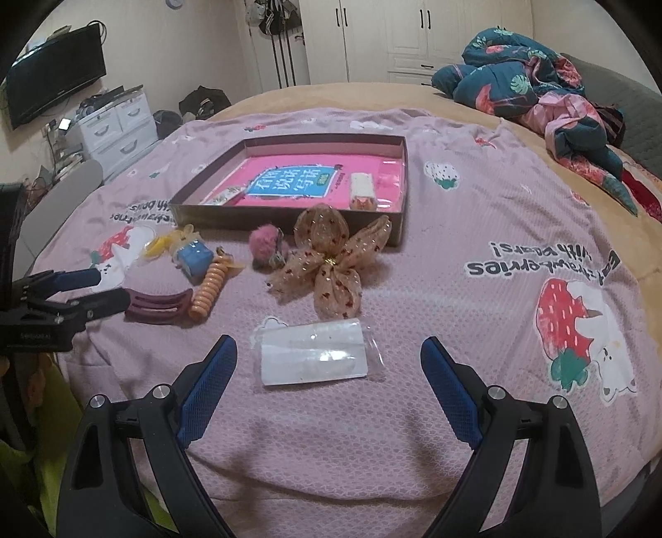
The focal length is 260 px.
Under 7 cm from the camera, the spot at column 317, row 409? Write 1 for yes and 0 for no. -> 0
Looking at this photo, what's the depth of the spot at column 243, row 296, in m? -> 0.219 m
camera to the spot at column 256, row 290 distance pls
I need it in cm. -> 22.3 cm
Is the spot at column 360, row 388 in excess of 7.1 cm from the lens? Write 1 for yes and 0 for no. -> 1
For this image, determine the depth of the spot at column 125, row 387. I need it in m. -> 0.152 m
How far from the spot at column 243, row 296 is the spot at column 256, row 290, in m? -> 0.013 m
